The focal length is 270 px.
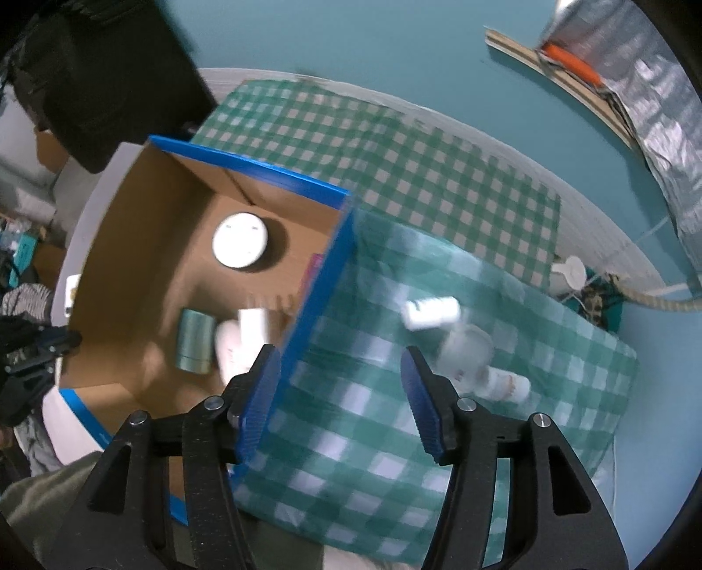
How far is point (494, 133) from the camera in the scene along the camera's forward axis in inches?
22.30

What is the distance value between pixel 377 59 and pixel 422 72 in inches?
4.75

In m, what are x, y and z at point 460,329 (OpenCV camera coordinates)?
(0.114, 0.043, 0.236)

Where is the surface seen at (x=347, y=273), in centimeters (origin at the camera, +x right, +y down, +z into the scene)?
(0.8, -1.0, 27.0)

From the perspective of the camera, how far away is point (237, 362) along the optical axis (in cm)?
23.5

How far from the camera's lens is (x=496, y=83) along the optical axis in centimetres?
41.3

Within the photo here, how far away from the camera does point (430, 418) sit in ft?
0.25

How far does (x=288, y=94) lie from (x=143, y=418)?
0.92 m

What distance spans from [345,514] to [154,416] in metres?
0.26

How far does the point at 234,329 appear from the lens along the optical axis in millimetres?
242

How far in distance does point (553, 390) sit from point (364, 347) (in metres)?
0.24

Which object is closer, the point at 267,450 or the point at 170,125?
the point at 267,450

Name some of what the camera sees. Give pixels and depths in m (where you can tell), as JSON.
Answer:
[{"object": "white round lid", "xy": [571, 270], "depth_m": 0.671}, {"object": "box", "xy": [327, 272]}]

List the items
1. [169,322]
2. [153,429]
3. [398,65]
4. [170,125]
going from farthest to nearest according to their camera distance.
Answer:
1. [170,125]
2. [398,65]
3. [169,322]
4. [153,429]

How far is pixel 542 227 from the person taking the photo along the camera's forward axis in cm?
58.2

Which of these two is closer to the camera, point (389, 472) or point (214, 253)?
point (389, 472)

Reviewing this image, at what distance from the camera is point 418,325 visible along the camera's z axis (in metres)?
0.23

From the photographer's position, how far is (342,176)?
63.9cm
